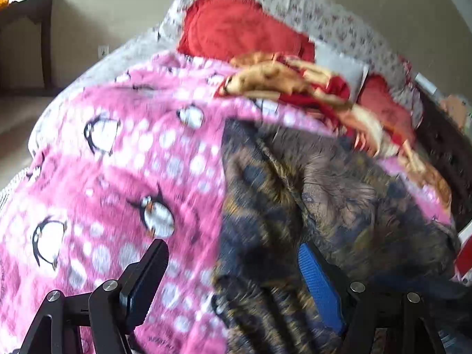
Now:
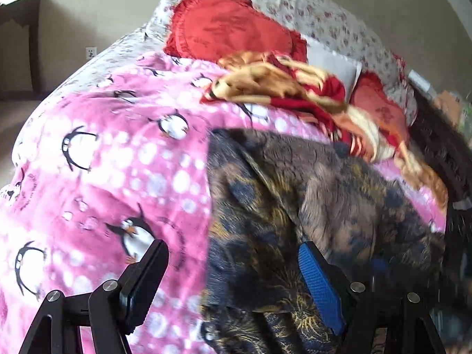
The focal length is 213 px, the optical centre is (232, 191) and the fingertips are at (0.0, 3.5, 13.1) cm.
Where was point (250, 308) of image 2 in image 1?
[259, 282]
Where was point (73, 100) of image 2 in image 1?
[94, 91]
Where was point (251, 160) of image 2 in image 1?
[262, 146]
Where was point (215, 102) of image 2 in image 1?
[229, 96]
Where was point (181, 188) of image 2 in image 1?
[197, 170]
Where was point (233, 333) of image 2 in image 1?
[242, 305]
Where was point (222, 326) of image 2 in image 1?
[232, 298]
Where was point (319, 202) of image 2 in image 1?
[324, 187]
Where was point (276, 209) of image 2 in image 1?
[283, 191]
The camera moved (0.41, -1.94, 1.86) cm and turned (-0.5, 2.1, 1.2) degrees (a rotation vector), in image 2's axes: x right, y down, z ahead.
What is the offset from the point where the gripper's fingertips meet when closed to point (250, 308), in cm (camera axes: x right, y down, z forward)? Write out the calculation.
In image 1: (259, 282)
Lens distortion: too large to triangulate
Estimated depth ≈ 15.4 cm
Right of the camera ≈ 1.4 cm
Down from the camera ≈ 9.5 cm
From the fingertips = (right, down, depth) - fingertips = (1.4, 9.5, 15.4) - (0.0, 3.5, 13.1) = (1.4, 6.0, 2.3) cm
Between the fingers? no
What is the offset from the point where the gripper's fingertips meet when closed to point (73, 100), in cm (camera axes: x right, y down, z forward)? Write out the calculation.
In image 1: (94, 91)
Lens distortion: large, but it has little effect on this depth
Without the rotation = (94, 91) rotated by (0.5, -2.1, -1.2) degrees = (80, 89)
Parallax in y = 89 - 100 = -11 px
Pixels from centre = 89 - 191 = -102 px
Depth = (focal length × move down - pixels from centre × move ahead) / parallax = (213 × (-1.94) - (-102) × 1.86) / (-11) = (-413.22 - (-189.72)) / (-11) = -223.5 / (-11) = 20.3 cm
Right of the camera ≈ -21.0 cm
Down from the camera ≈ -12.1 cm
From the fingertips = (right, down, depth) - fingertips = (-21.0, -12.1, 20.3) - (0.0, 3.5, 13.1) = (-21.0, -15.6, 7.2) cm
Between the fingers? no
